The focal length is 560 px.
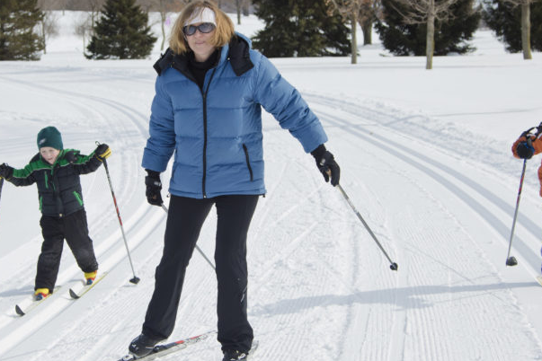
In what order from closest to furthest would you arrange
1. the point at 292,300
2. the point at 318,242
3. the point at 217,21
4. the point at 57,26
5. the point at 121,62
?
1. the point at 217,21
2. the point at 292,300
3. the point at 318,242
4. the point at 121,62
5. the point at 57,26

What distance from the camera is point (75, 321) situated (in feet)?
12.5

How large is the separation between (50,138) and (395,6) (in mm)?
32492

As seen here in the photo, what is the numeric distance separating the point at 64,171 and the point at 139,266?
1.07 m

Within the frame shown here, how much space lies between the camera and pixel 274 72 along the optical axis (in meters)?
2.94

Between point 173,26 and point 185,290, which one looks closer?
point 173,26

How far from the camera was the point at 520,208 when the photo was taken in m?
5.65

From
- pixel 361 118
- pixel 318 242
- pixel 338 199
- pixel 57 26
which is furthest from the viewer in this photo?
pixel 57 26

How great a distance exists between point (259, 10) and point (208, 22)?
3385 centimetres

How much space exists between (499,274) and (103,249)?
11.4 feet

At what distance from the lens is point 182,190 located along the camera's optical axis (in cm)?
296

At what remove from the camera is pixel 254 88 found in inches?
113

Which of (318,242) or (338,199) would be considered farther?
(338,199)

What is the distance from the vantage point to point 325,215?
573 centimetres

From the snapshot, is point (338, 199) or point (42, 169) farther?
point (338, 199)

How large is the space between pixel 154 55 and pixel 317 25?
18.5 m

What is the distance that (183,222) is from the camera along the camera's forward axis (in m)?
2.97

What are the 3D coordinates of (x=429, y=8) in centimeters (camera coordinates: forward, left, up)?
(2231, -643, 699)

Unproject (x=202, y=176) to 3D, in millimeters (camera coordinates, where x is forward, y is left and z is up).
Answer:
(2903, 349, 21)

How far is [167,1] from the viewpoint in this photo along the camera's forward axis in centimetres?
4786

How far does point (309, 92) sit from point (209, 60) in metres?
13.2

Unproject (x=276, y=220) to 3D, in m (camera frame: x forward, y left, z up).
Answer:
(5.64, -0.06, -0.40)

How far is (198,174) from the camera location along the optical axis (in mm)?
2908
